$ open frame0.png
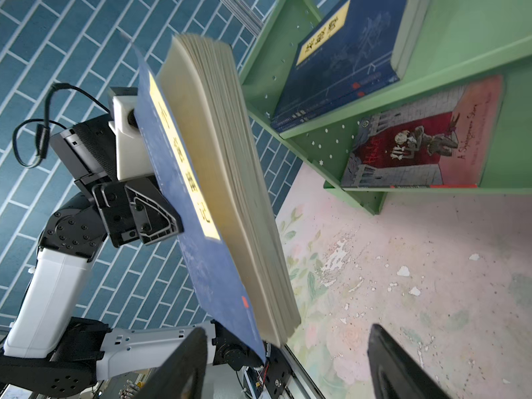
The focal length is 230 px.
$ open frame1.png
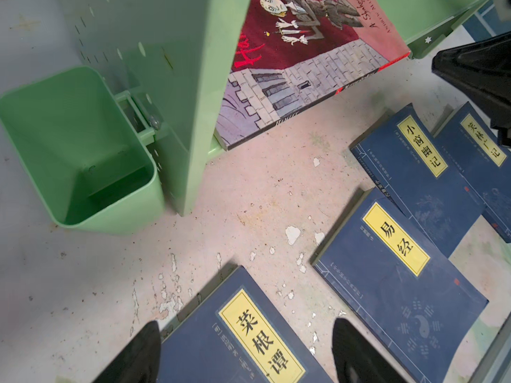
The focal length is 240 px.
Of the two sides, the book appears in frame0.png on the right.
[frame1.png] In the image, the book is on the right.
